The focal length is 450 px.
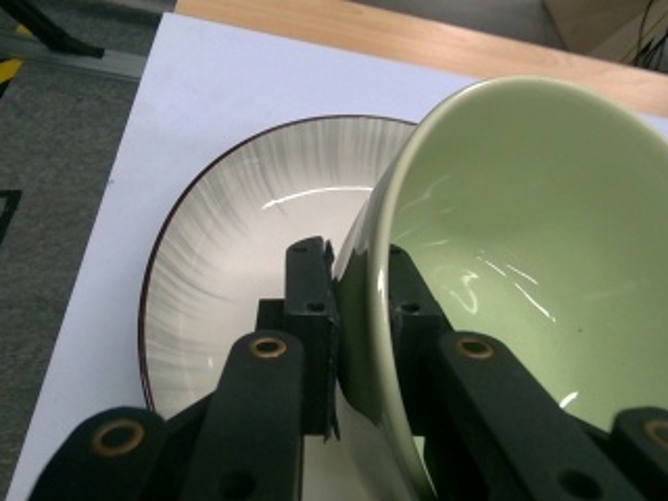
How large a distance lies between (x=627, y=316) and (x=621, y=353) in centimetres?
1.1

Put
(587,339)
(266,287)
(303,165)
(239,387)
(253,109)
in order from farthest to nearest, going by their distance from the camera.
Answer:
(253,109) > (303,165) > (266,287) > (587,339) > (239,387)

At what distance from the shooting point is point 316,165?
193 mm

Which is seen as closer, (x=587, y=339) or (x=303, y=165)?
(x=587, y=339)

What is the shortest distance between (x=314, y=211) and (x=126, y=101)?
1004 millimetres

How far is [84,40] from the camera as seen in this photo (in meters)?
1.057

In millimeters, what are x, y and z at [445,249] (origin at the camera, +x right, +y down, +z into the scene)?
(36, 0, 151)

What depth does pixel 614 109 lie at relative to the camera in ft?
0.344

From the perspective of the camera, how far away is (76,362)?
13.9 centimetres

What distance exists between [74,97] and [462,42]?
94.8 centimetres

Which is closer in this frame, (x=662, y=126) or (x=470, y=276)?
(x=470, y=276)

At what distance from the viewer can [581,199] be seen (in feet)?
0.423

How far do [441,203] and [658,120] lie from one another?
0.922 ft

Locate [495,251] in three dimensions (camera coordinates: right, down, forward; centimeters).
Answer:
(5.2, 0.0, 15.2)

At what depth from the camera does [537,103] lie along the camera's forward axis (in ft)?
0.342

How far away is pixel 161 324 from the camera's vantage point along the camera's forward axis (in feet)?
0.425

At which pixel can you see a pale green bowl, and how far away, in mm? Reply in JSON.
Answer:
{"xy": [562, 241], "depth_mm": 140}

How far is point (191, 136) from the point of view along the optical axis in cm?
20.3
